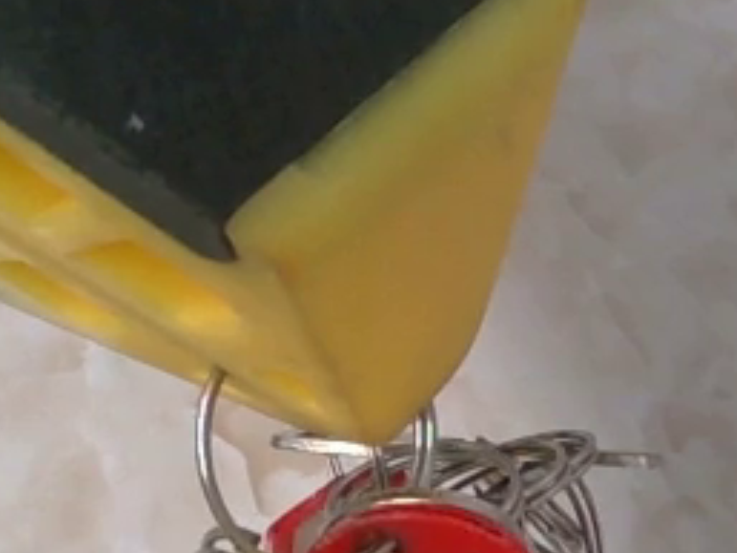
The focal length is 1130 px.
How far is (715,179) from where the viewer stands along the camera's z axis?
350 mm

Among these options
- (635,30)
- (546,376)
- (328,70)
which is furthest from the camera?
(635,30)

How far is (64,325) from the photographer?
3.80 inches

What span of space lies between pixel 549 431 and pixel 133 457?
10.9cm

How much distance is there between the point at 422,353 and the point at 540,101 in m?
0.021

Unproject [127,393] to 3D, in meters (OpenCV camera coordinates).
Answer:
(-0.064, 0.031, 0.298)

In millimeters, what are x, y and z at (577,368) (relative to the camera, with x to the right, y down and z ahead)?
(58, 26, 311)

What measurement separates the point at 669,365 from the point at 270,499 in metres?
0.117

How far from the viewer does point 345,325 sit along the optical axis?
72mm

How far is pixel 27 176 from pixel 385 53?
2.3cm

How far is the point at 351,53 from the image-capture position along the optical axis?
0.065m

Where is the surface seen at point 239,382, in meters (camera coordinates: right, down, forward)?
(-0.010, 0.008, 0.088)

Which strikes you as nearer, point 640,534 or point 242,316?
point 242,316

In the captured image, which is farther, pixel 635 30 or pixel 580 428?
pixel 635 30

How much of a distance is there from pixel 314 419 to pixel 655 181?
10.96 inches

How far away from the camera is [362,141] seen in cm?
6.5

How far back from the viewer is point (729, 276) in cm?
33.0

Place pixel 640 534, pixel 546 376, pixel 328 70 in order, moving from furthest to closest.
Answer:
pixel 546 376, pixel 640 534, pixel 328 70

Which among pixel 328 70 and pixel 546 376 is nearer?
pixel 328 70

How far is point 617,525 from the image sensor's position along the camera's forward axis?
0.939ft

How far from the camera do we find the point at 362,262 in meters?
0.069

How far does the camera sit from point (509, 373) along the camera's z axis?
308 mm

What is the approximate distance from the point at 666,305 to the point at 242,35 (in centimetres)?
28.0
